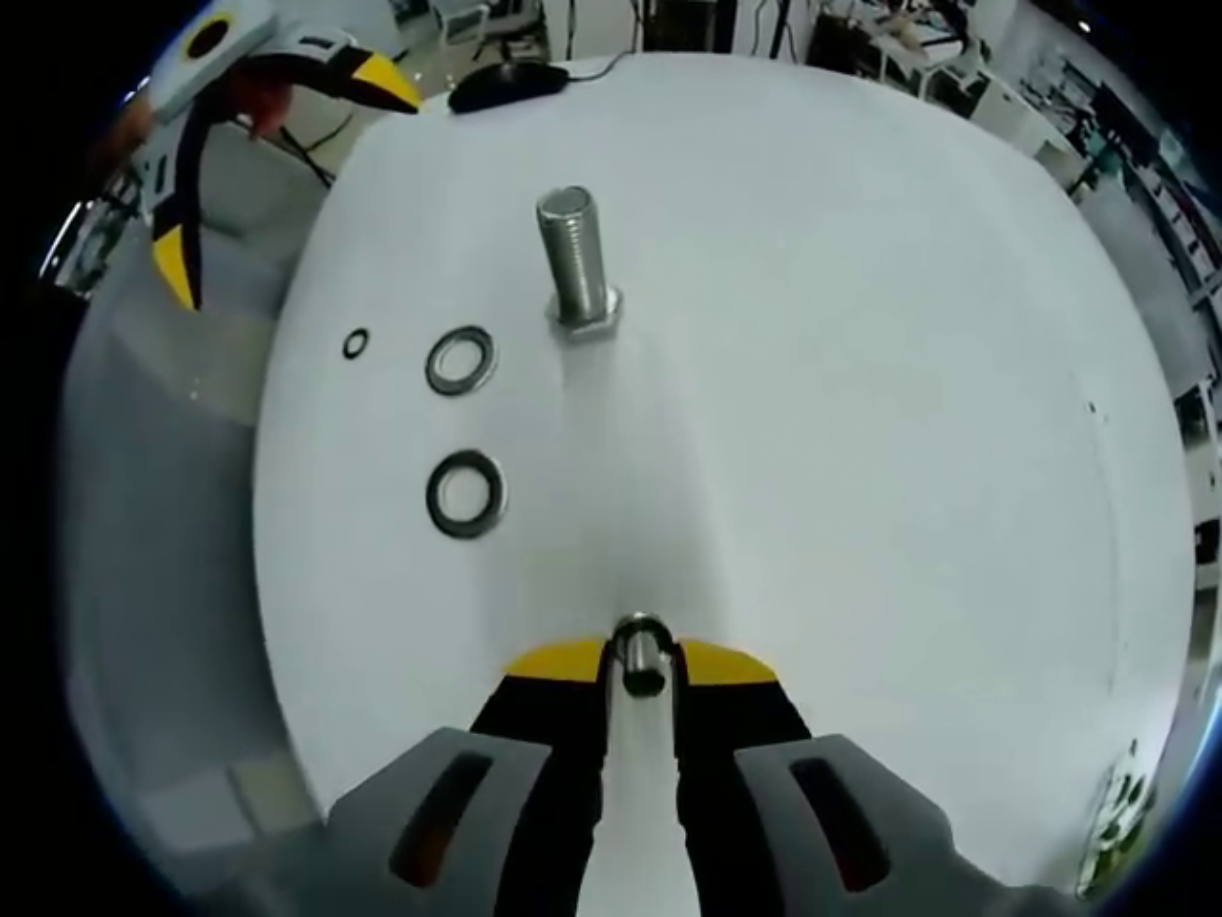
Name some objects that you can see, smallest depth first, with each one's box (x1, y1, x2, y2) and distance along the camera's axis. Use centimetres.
1. metal washer ring: [426, 449, 508, 541], 14.8 cm
2. metal washer ring: [426, 325, 496, 397], 17.0 cm
3. small black ring: [342, 329, 369, 361], 17.5 cm

